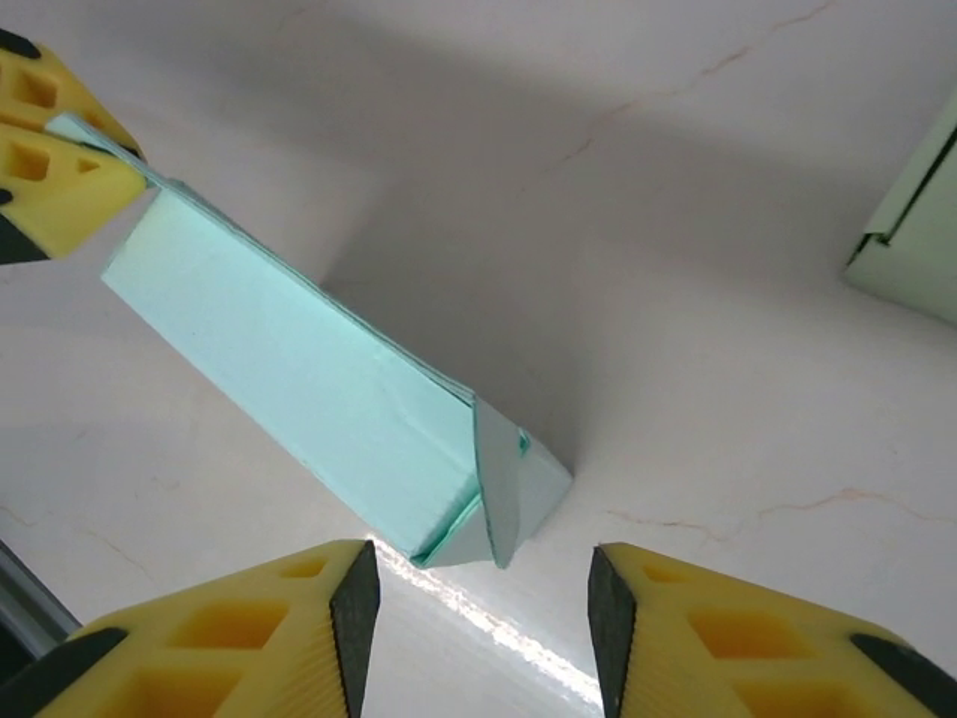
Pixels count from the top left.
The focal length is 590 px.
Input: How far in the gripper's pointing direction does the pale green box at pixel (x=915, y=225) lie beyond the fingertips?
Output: 93 mm.
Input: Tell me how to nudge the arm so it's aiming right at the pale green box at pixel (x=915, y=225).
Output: Right 120 mm, up 33 mm.
